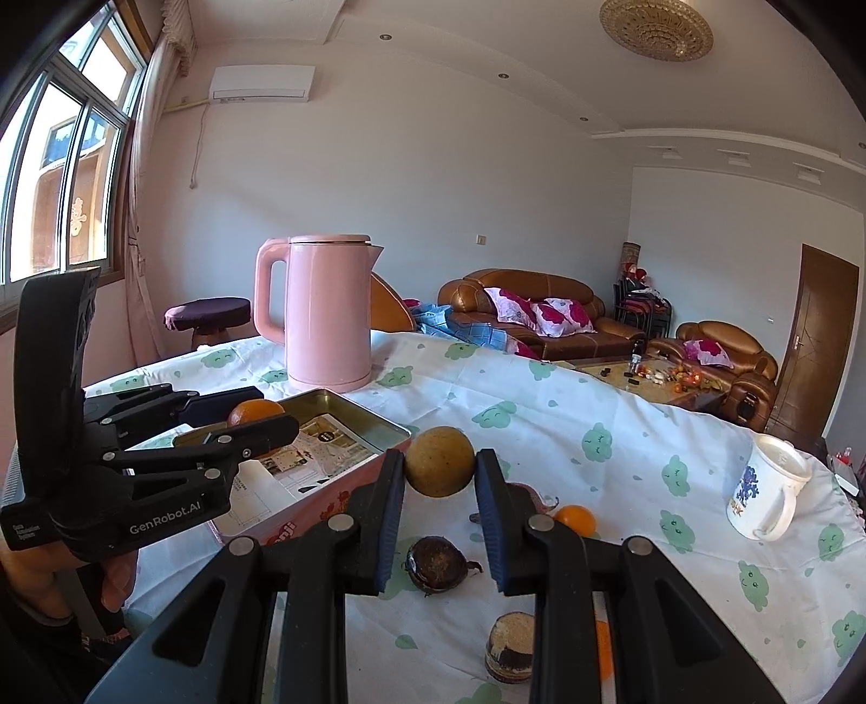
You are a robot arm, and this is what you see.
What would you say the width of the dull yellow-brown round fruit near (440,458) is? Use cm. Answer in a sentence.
The dull yellow-brown round fruit near (440,458) measures 2.4 cm across.
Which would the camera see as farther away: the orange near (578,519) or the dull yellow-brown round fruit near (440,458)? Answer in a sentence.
Seen from the camera, of the orange near (578,519) and the dull yellow-brown round fruit near (440,458) the further one is the orange.
